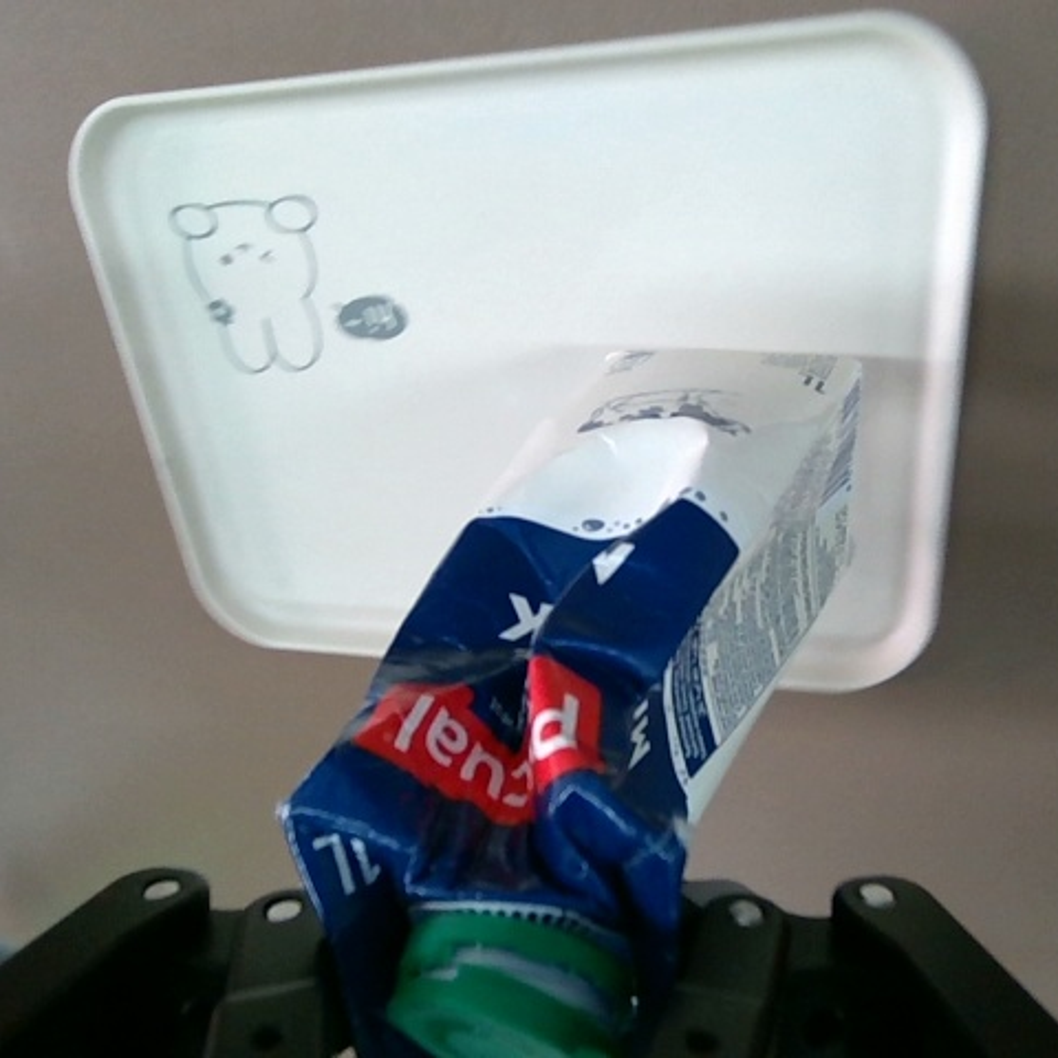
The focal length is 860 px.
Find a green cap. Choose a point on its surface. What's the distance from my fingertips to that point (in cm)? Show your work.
Where the fingertips would meet: pixel (546, 842), depth ~ 16.4 cm
Green cap: pixel (492, 986), depth ~ 9.5 cm
Ahead = object depth - fingertip depth = 9.5 - 16.4 = -6.9 cm
Right of the fingertips ~ -0.2 cm
Down from the fingertips ~ -0.9 cm
Total distance = sqrt(ahead**2 + right**2 + down**2) = sqrt((-6.9)**2 + (-0.2)**2 + (-0.9)**2) = 7.0 cm
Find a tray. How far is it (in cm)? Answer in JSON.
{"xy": [364, 270], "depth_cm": 30.6}
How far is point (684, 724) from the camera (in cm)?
13.3
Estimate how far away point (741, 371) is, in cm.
23.8
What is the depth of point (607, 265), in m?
0.28
